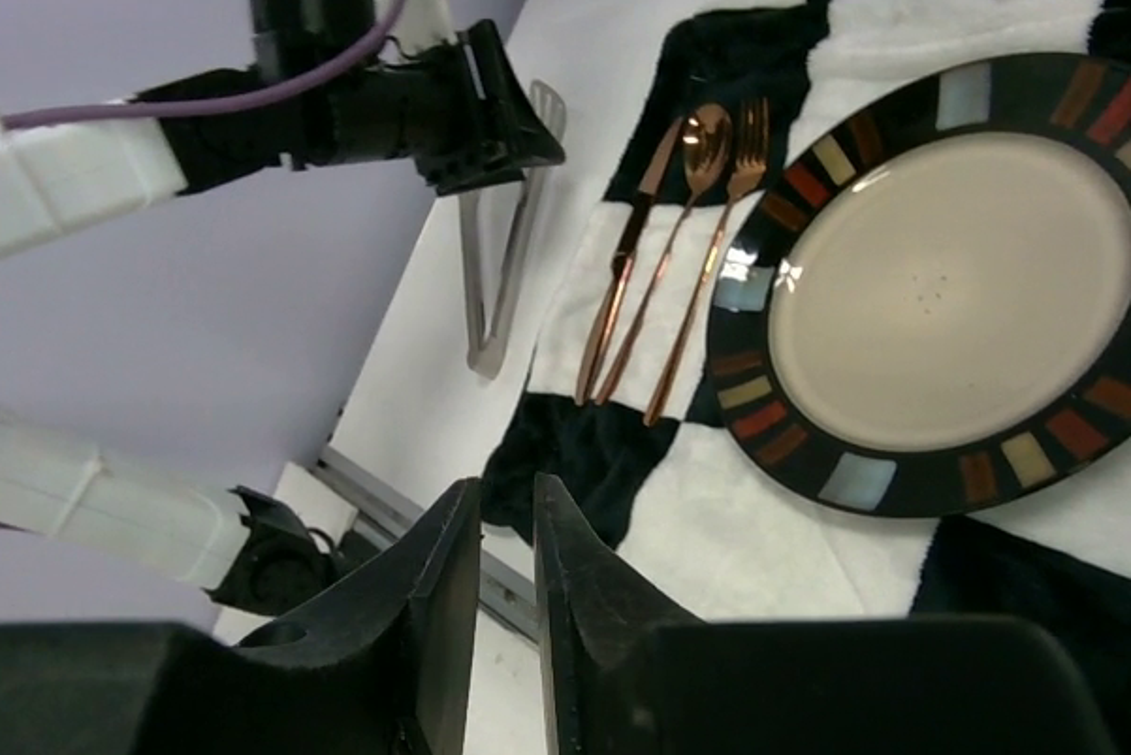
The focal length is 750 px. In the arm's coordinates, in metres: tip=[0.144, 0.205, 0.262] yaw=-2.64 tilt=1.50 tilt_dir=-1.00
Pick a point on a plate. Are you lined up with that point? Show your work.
Plate: at (919, 328)
Going straight down, the gripper lands at: (952, 680)
Gap right in the picture: about 0.035 m (as if seen from straight overhead; perspective puts the point's pixel left of the landing spot)
Gap up in the picture: about 0.149 m
Picture right, in the arm's axes = (cos(yaw), sin(yaw)) = (cos(-2.64), sin(-2.64)) = (-0.877, -0.481)
Picture up, in the arm's axes = (-sin(yaw), cos(yaw)) = (0.481, -0.877)
Move = gap right * picture right + gap up * picture up = 0.035 * (-0.877, -0.481) + 0.149 * (0.481, -0.877) = (0.041, -0.148) m
Target = tip + move = (0.144, 0.205) + (0.041, -0.148) = (0.185, 0.057) m
Distance to move = sqrt(0.041^2 + (-0.148)^2) = 0.154 m
Lined up (within 0.02 m)? 0.154 >= 0.02, so no
